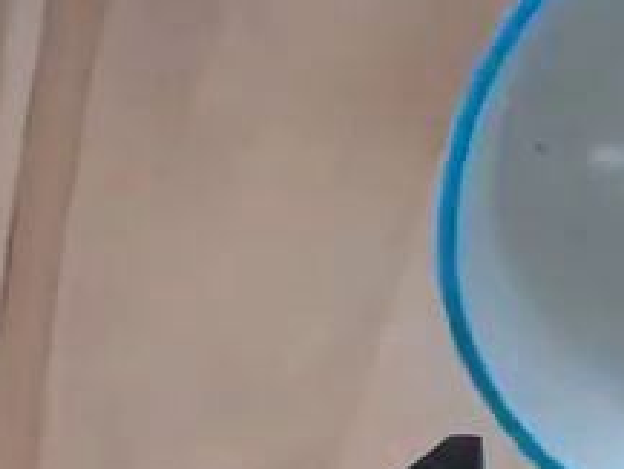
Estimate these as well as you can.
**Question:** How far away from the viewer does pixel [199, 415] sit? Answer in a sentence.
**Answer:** The distance between the lens and pixel [199, 415] is 0.239 metres.

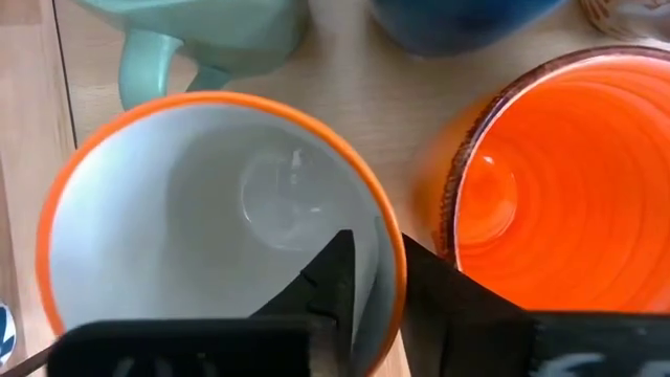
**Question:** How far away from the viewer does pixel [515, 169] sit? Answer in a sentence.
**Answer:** The distance between the lens and pixel [515, 169] is 0.166 metres.

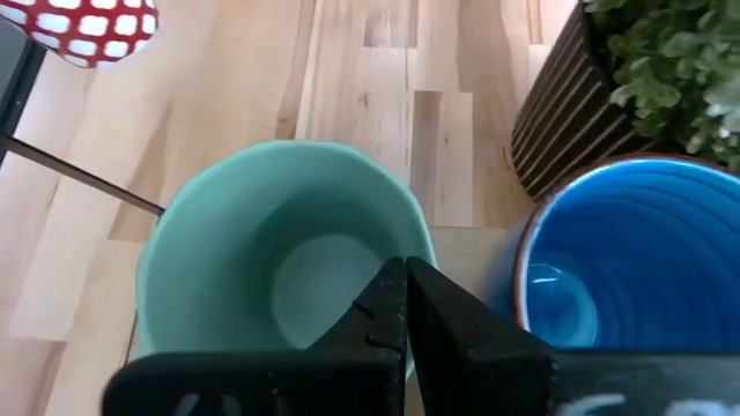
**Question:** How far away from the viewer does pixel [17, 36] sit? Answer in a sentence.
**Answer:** The distance between the lens and pixel [17, 36] is 0.326 metres.

